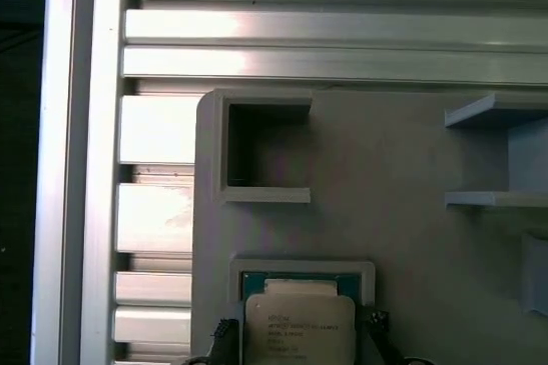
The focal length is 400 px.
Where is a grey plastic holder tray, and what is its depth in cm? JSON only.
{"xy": [531, 140], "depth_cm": 15.4}
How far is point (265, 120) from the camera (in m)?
0.16
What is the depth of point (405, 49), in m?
0.18
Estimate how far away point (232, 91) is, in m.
0.14
